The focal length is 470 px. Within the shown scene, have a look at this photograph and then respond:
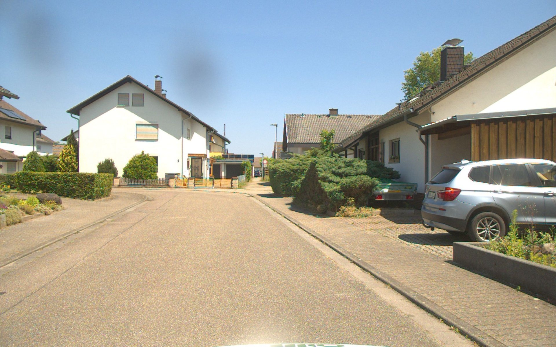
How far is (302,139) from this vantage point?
44740mm

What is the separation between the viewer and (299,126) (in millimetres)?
47243

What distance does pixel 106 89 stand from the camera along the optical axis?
136ft

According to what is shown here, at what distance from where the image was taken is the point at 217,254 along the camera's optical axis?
8.73 metres

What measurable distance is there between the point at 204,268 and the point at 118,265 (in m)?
1.52

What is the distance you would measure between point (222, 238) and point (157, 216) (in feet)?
20.5

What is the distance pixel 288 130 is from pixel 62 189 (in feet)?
91.2

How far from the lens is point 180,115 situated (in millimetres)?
42585

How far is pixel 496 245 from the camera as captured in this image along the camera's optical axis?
755cm

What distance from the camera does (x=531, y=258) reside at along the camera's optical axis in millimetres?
6669

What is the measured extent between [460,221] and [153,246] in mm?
6223

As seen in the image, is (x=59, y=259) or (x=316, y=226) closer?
(x=59, y=259)

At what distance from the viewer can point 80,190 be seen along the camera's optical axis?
21.4 metres

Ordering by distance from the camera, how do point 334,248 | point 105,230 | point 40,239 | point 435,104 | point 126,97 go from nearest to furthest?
point 334,248 < point 40,239 < point 105,230 < point 435,104 < point 126,97

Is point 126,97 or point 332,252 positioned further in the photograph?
point 126,97

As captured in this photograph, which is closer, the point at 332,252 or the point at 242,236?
the point at 332,252

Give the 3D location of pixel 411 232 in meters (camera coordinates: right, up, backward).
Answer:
(3.19, -1.45, -11.54)

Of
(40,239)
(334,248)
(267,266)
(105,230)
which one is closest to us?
(267,266)

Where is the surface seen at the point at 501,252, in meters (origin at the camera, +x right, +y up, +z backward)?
(3.44, -1.22, -7.35)

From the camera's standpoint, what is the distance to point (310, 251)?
9256 millimetres

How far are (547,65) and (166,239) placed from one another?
45.0 feet

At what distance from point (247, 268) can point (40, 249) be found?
4.78 m

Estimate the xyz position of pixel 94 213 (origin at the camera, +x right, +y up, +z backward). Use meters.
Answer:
(-6.83, -1.50, -16.97)
